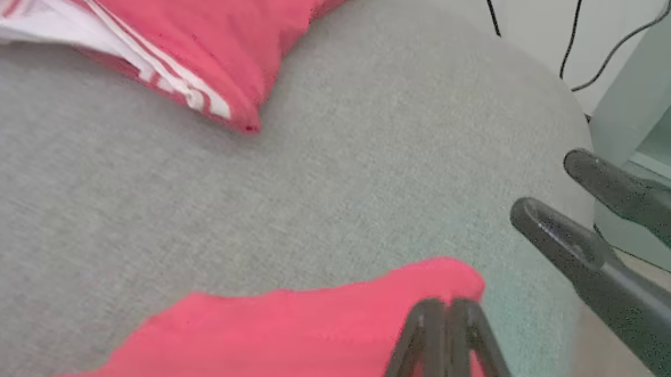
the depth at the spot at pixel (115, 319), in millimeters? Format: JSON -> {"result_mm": 210}
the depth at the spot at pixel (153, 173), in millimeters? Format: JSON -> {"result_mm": 259}
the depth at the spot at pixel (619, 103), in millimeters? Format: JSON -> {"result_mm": 738}
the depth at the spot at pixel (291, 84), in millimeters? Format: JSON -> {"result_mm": 327}
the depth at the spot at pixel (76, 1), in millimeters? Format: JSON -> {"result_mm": 282}
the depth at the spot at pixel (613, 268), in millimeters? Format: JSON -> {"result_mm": 140}
